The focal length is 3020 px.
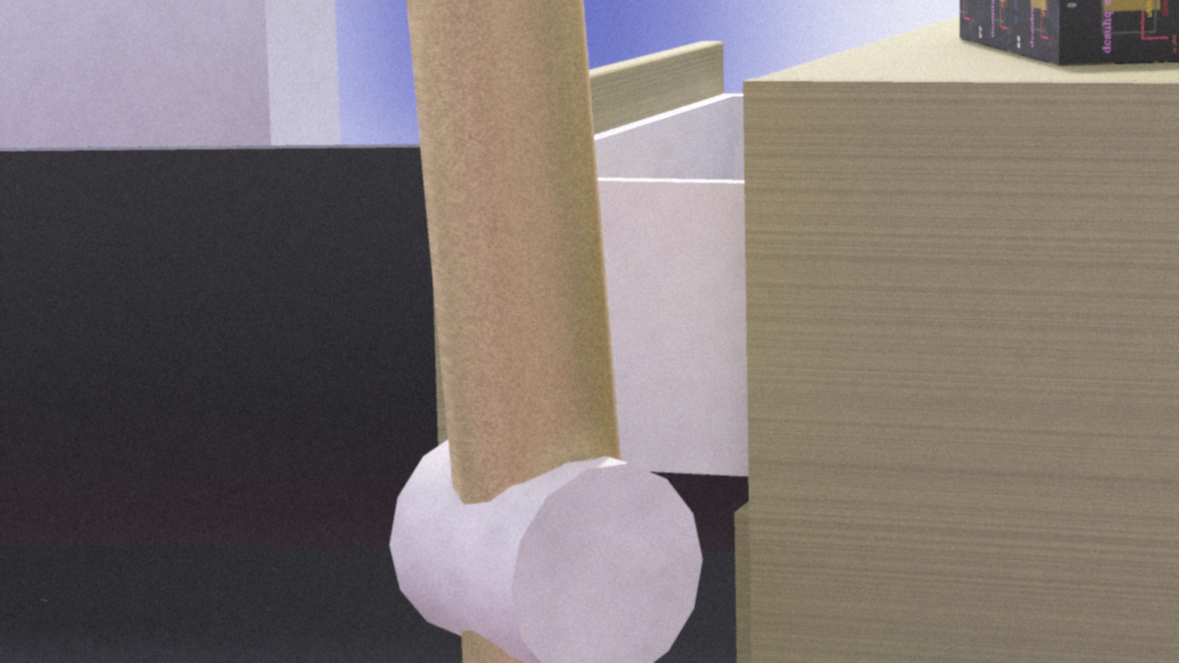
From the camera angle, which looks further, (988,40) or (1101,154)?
(988,40)

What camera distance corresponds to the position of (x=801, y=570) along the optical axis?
1.218m

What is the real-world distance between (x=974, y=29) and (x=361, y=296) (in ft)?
2.393

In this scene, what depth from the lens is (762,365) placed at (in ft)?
3.966

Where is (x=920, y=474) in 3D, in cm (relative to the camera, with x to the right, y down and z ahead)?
(13.1, 5.7, 119.5)

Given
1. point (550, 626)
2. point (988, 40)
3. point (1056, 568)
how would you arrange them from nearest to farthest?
1. point (550, 626)
2. point (1056, 568)
3. point (988, 40)

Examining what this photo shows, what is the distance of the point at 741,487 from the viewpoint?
78.66 inches

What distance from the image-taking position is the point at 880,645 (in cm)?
121.2

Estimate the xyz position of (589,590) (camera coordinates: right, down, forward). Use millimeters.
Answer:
(0, 96, 1111)

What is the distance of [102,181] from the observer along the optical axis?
6.624 feet

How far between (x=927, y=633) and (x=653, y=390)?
0.151 metres

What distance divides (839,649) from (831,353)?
0.122m

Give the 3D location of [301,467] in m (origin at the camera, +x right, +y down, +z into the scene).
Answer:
(-0.194, 0.092, 2.035)

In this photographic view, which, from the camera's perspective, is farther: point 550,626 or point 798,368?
point 798,368

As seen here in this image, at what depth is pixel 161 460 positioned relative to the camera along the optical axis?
2.046m

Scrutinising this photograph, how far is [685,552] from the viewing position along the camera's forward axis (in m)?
1.133

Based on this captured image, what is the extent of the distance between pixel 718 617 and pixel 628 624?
1.911ft

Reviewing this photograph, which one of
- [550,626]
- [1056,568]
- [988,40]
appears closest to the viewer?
[550,626]

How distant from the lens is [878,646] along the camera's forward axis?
1.212 metres

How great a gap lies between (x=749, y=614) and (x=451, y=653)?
0.419m

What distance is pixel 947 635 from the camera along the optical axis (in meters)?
1.202

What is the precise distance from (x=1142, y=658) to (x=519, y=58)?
344 millimetres
